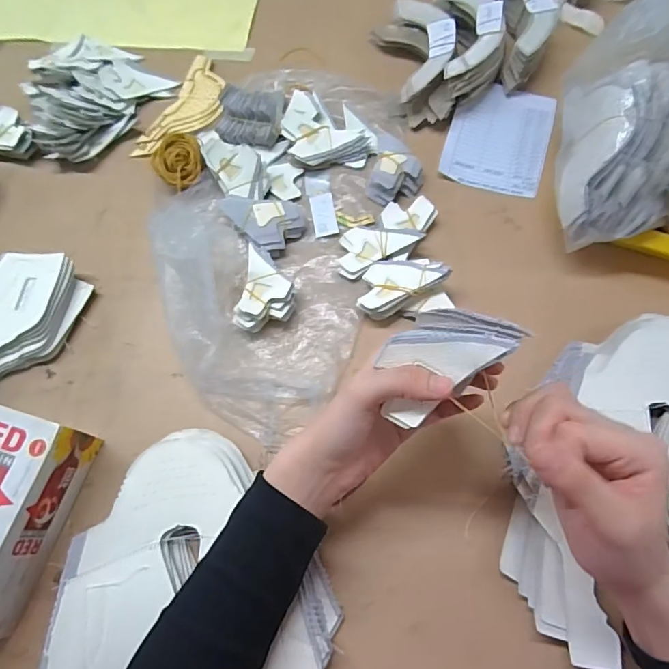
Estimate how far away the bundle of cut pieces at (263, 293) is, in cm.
45.6
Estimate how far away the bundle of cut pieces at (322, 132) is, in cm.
52.9
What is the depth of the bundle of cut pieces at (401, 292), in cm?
44.8
